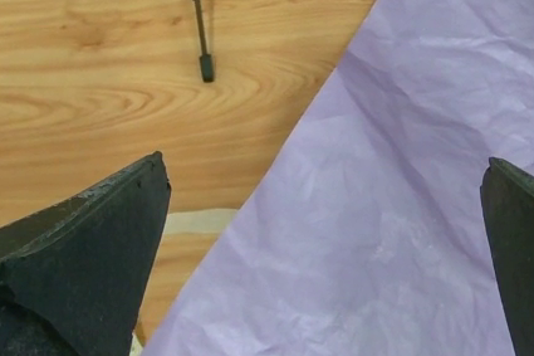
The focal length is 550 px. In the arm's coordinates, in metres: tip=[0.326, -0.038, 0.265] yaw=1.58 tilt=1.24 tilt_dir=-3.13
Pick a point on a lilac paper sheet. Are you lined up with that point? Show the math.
Lilac paper sheet: at (337, 305)
Where the gripper would land if it went straight down: (330, 243)
Error right in the picture: about 0.004 m
Error up in the picture: about -0.036 m
Picture right, in the arm's axes = (cos(yaw), sin(yaw)) = (cos(1.58), sin(1.58)) = (-0.009, 1.000)
Picture up, in the arm's axes = (-sin(yaw), cos(yaw)) = (-1.000, -0.009)
Move = error right * picture right + error up * picture up = 0.004 * (-0.009, 1.000) + (-0.036) * (-1.000, -0.009) = (0.036, 0.004) m
New position = tip + move = (0.326, -0.038) + (0.036, 0.004) = (0.362, -0.034) m
Distance to move = sqrt(0.036^2 + 0.004^2) = 0.036 m
Lined up (within 0.02 m)? 0.036 >= 0.02, so no
